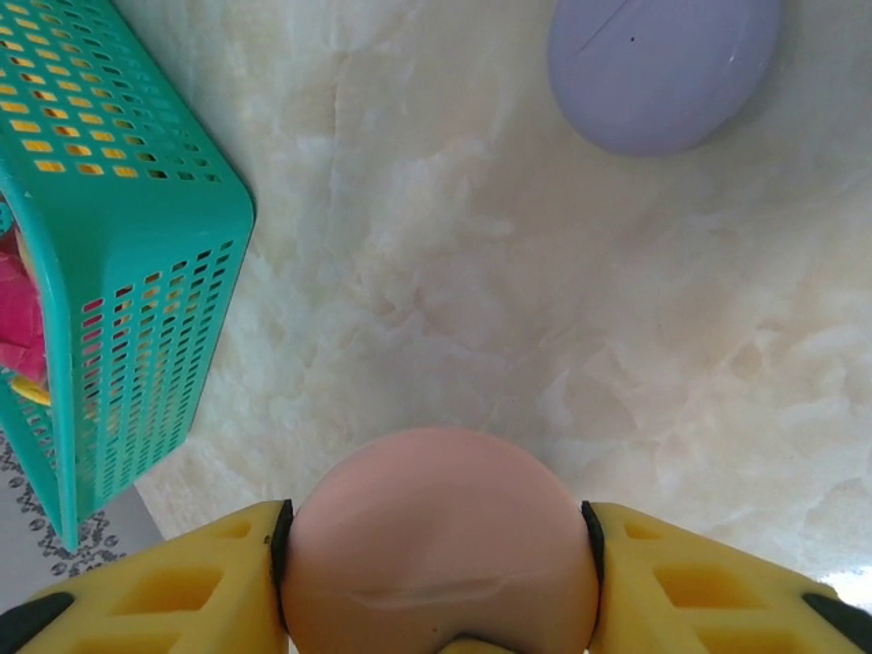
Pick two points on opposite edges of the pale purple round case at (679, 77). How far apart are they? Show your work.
Actual size ≈ 4.6 cm
Opposite edges: (549, 77), (762, 77)
Size in pixels = 762 - 549 = 213 px
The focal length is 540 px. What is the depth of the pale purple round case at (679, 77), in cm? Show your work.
Depth = focal length · actual size / size in pixels = 540 · 4.6 / 213 = 11.7 cm
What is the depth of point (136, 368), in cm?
28.2
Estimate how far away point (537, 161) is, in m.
0.161
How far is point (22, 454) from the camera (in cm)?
41.8
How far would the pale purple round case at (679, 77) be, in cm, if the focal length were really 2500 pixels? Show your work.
Depth = focal length · actual size / size in pixels = 2500 · 4.6 / 213 = 54.0 cm
